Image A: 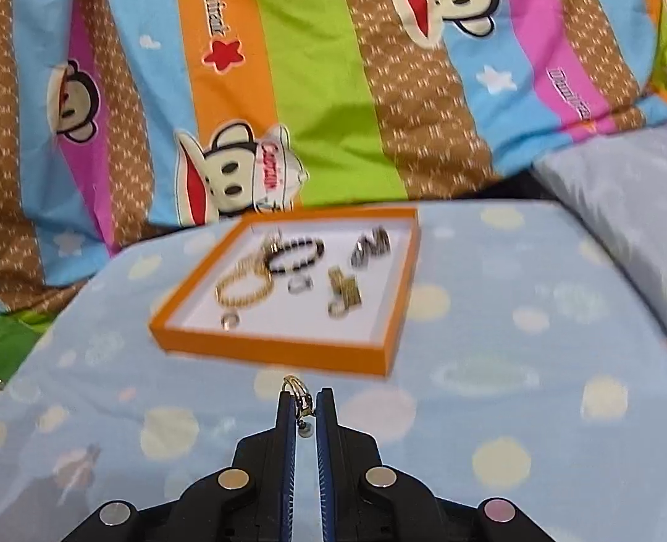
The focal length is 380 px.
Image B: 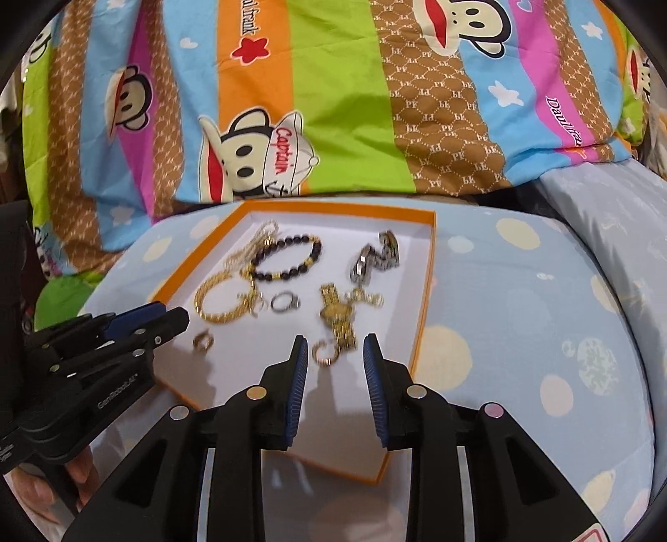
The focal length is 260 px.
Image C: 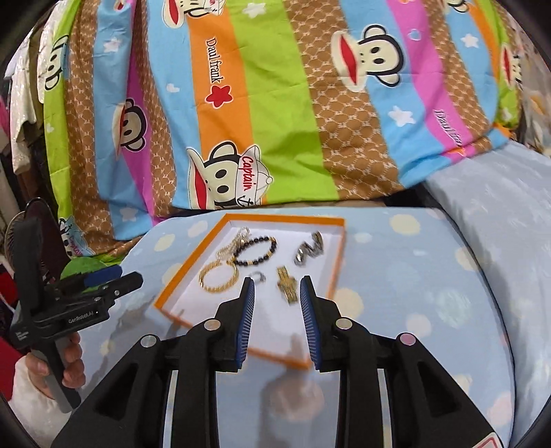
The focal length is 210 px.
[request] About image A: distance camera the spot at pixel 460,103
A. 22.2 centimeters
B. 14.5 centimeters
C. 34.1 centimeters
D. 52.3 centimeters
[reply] D.
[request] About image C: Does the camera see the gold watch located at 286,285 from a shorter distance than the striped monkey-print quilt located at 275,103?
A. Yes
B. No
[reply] A.
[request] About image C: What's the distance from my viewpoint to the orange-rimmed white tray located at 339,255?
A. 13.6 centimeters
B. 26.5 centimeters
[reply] B.
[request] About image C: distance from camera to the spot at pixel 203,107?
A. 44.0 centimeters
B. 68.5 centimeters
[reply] A.
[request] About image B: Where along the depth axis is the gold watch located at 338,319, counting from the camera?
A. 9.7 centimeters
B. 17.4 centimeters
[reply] B.
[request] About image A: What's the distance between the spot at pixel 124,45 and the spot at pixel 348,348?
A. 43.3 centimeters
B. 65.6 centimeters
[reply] B.
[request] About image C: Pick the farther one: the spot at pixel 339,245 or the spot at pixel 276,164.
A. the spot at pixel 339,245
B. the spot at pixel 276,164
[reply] B.
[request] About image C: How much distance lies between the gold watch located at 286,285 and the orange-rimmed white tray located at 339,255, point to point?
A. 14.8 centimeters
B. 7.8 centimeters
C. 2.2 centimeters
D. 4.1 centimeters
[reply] B.
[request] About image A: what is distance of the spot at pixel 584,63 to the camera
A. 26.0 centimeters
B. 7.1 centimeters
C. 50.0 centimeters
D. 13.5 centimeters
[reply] C.
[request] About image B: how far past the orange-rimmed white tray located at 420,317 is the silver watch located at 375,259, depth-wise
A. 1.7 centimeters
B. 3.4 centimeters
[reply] B.
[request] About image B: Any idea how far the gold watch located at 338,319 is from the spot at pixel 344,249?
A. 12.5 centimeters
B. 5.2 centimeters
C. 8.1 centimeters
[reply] C.
